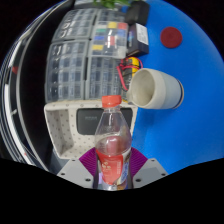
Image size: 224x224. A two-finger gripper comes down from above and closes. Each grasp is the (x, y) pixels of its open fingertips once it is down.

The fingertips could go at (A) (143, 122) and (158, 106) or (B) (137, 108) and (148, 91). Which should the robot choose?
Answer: B

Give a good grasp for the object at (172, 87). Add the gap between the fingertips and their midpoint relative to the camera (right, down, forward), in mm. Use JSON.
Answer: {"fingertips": [[148, 111], [152, 67]], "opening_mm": 90, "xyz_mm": [76, -44, 155]}

